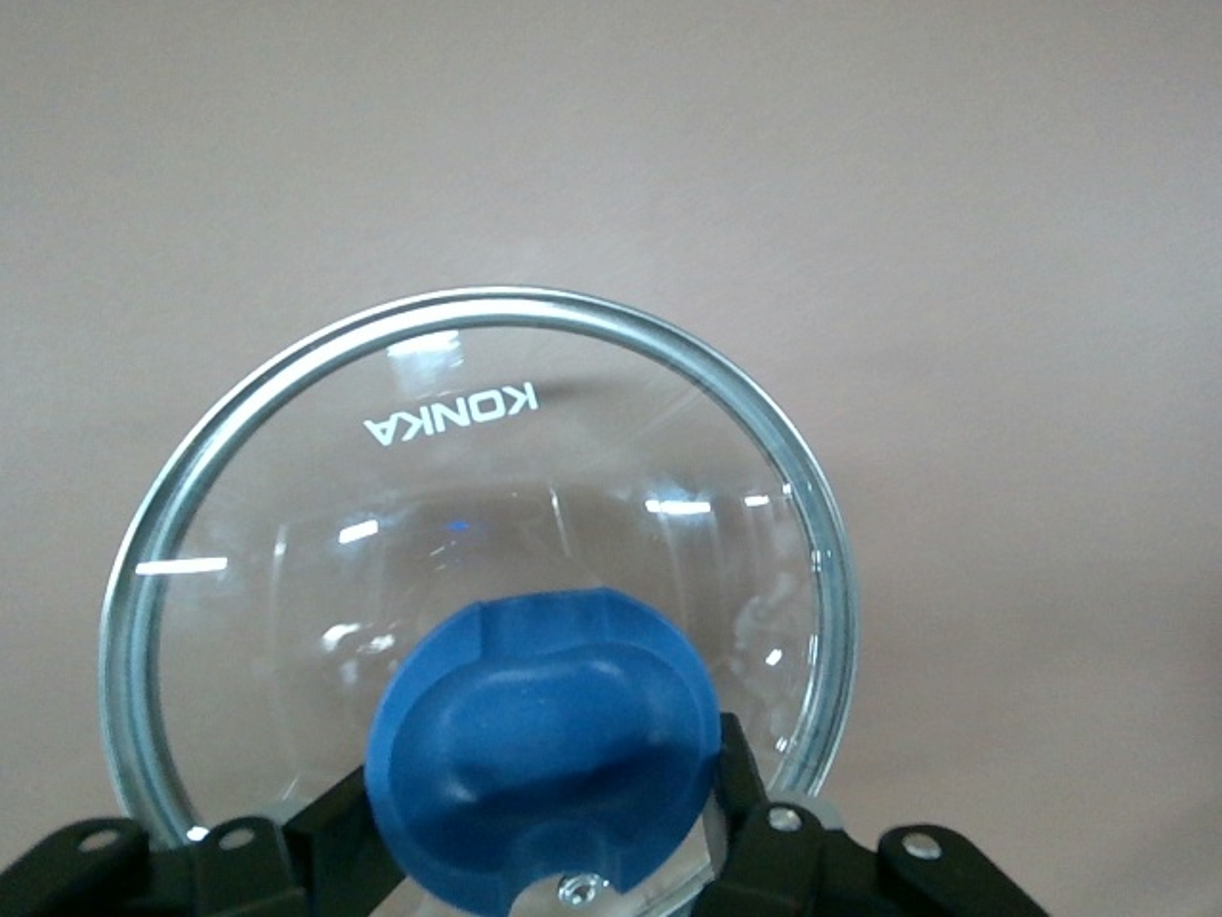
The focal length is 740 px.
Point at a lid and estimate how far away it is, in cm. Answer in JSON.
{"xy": [422, 411], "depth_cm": 24.7}
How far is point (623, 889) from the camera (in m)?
0.128
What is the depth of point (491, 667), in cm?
12.3
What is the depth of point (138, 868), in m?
0.100
